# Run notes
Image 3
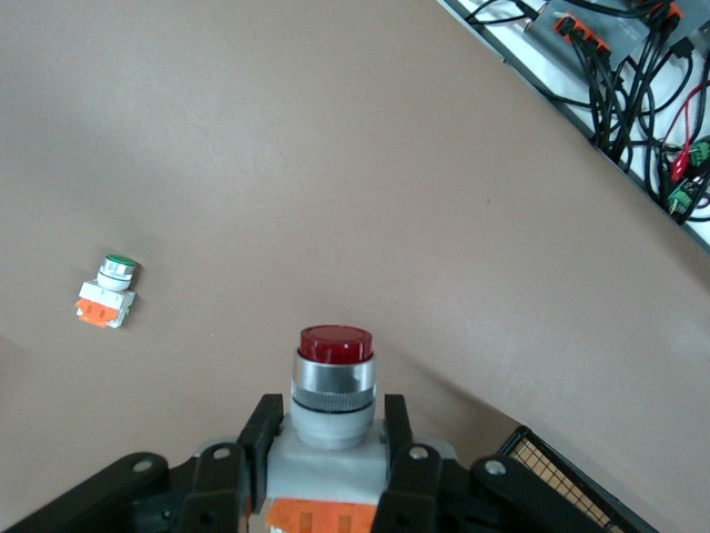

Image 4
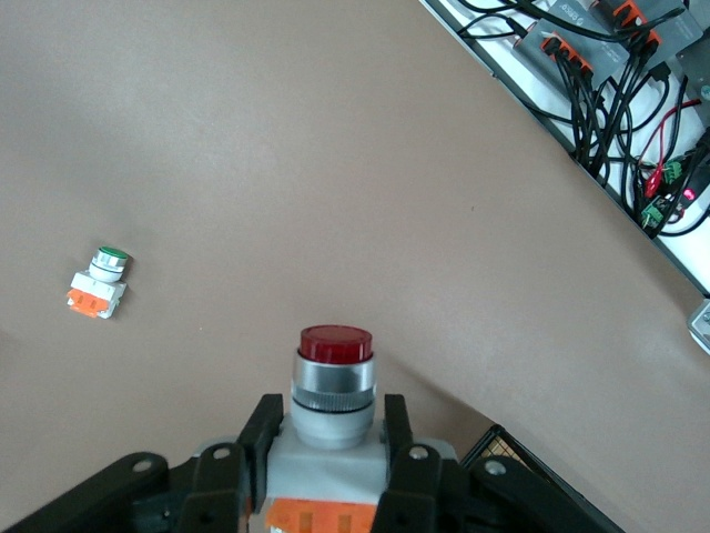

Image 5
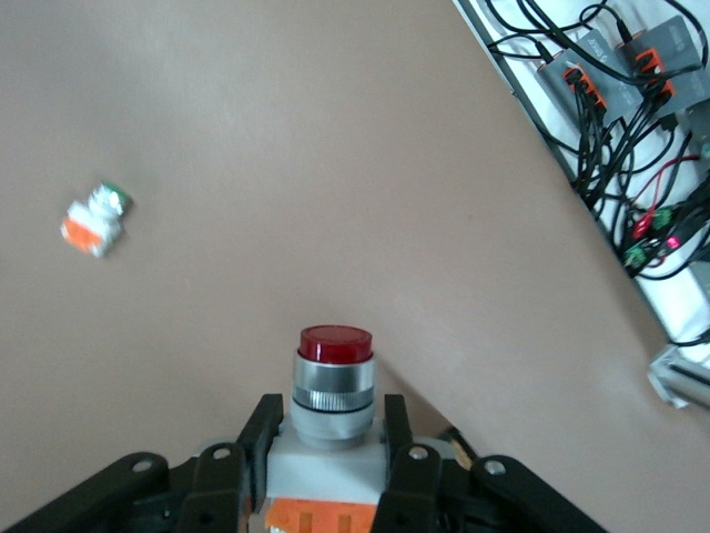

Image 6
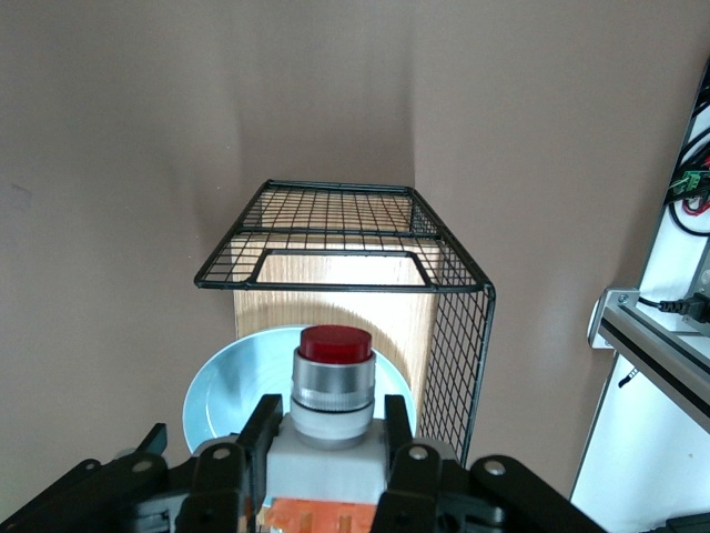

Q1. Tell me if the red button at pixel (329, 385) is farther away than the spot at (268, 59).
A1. No

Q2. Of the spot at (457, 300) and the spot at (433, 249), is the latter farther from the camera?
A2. No

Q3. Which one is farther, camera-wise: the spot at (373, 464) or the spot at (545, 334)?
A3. The spot at (545, 334)

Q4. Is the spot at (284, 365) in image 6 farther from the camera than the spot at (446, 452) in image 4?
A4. Yes

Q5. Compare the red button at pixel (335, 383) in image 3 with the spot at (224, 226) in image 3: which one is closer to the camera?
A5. The red button at pixel (335, 383) in image 3

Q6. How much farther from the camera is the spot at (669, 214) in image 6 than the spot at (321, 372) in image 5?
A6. 35.5 centimeters

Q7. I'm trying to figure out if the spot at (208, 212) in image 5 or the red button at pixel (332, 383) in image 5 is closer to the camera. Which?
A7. The red button at pixel (332, 383) in image 5

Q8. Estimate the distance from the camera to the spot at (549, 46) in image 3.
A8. 42.8 centimeters

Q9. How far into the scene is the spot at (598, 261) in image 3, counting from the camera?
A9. 46.6 centimeters

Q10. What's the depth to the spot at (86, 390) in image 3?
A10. 42.0 centimeters

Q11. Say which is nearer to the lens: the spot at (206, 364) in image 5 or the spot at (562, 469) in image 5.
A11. The spot at (206, 364) in image 5

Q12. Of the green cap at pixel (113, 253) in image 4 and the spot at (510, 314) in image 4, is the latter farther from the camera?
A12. Yes

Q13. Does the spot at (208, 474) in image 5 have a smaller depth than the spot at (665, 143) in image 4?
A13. Yes

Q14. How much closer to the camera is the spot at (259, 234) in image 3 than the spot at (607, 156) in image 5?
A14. 6.5 centimeters

